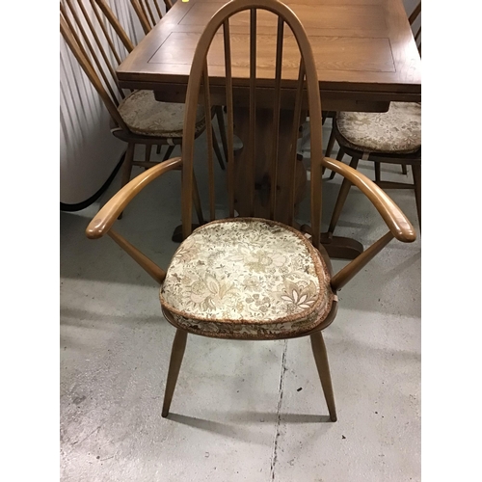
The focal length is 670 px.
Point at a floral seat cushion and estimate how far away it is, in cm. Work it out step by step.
Pixel: (247, 281)
Opposite edges: (164, 281), (328, 281)
Size in the image = 328 - 164 = 164 px
Actual size ≈ 39.2 cm
Distance from the camera = focal length × actual size / size in the image = 670 × 39.2 / 164 = 160.1 cm
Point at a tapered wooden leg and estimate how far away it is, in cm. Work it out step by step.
Pixel: (174, 368)
Opposite edges: (164, 415), (182, 330)
Size in the image = √((182 - 164)² + (415 - 330)²) = 87 px
Actual size ≈ 22.8 cm
Distance from the camera = focal length × actual size / size in the image = 670 × 22.8 / 87 = 175.6 cm
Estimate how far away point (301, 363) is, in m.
1.953
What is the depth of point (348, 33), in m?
2.010
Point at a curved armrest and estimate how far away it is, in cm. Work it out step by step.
Pixel: (126, 198)
Opposite edges: (86, 234), (179, 157)
Size in the image = √((179 - 86)² + (234 - 157)²) = 121 px
Actual size ≈ 27.3 cm
Distance from the camera = focal length × actual size / size in the image = 670 × 27.3 / 121 = 151.2 cm
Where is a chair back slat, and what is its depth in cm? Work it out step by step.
Pixel: (252, 107)
Opposite edges: (252, 215), (254, 9)
Size in the image = √((254 - 252)² + (215 - 9)²) = 206 px
Actual size ≈ 53.3 cm
Distance from the camera = focal length × actual size / size in the image = 670 × 53.3 / 206 = 173.4 cm
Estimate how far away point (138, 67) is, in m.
1.836
